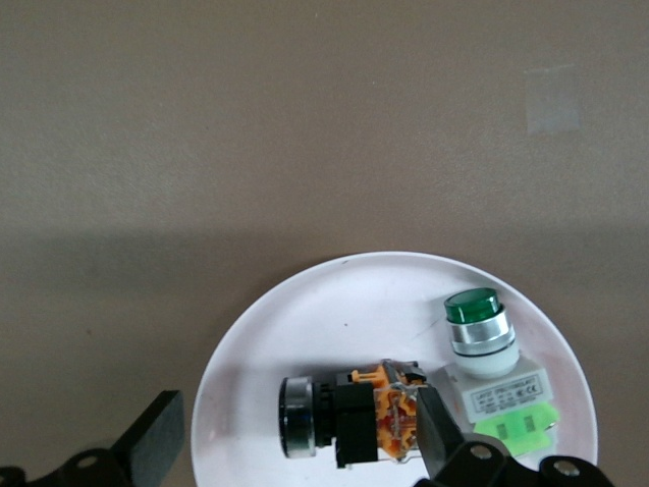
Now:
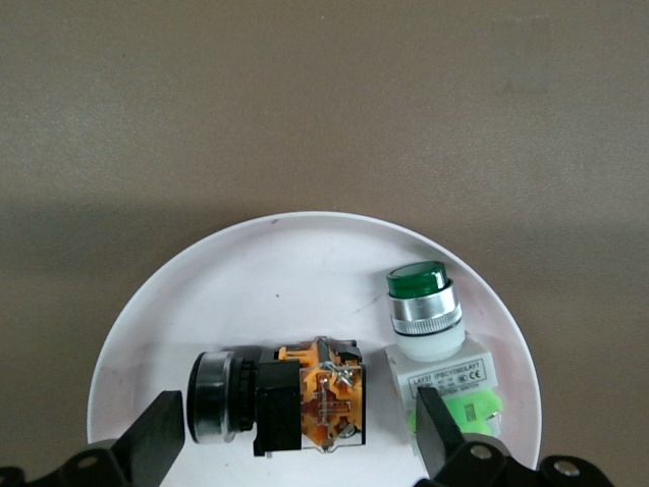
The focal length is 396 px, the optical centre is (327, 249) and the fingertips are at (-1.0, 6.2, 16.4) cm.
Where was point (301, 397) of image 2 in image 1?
[375, 415]
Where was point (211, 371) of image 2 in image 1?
[296, 394]
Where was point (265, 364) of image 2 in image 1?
[341, 387]
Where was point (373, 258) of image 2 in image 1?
[430, 287]
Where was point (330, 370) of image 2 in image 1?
[400, 389]
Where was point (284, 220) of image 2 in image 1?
[352, 261]
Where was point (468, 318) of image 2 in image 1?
[520, 337]
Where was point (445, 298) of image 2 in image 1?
[500, 321]
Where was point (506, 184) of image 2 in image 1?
[546, 214]
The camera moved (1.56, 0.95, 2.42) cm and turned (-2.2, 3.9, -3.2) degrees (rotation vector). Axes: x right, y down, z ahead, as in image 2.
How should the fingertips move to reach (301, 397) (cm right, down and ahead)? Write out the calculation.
Match in image 1: (375, 415)
Lens distortion: small
Corrected for the turn = (375, 415) rotated by (2.2, -3.9, 3.2) degrees = (339, 398)
Disparity in x = 339 - 301 = 38 px
Pixels from centre = 339 - 327 = 12 px
Depth = (focal length * move right - pixels from centre * move ahead) / disparity = (396 * 1.56 - 12 * 2.42) / 38 = (617.76 - 29.04) / 38 = 588.72 / 38 = 15.5 cm
Right of the camera = (x - centre x) * depth / focal length = (301 - 327) * 15.5 / 396 = -1.0 cm
Down from the camera = (y - centre y) * depth / focal length = (397 - 249) * 15.5 / 396 = 5.8 cm
From the fingertips = (right, down, depth) - fingertips = (-1.0, 5.8, 15.5) - (-1.0, 6.2, 16.4) = (0.0, -0.4, -0.9) cm
Is that point where the fingertips would close? yes
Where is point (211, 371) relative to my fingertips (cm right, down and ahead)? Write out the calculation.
Match in image 1: (296, 394)
Lens distortion: small
Corrected for the turn = (296, 394) rotated by (2.2, -3.9, 3.2) degrees = (262, 375)
Disparity in x = 262 - 211 = 51 px
Pixels from centre = 262 - 327 = -65 px
Depth = (focal length * move right - pixels from centre * move ahead) / disparity = (396 * 1.56 - (-65) * 2.42) / 51 = (617.76 - (-157.3)) / 51 = 775.06 / 51 = 15.2 cm
Right of the camera = (x - centre x) * depth / focal length = (211 - 327) * 15.2 / 396 = -4.5 cm
Down from the camera = (y - centre y) * depth / focal length = (371 - 249) * 15.2 / 396 = 4.7 cm
From the fingertips = (right, down, depth) - fingertips = (-4.5, 4.7, 15.2) - (-1.0, 6.2, 16.4) = (-3.5, -1.5, -1.2) cm
Is that point where the fingertips would close? maybe
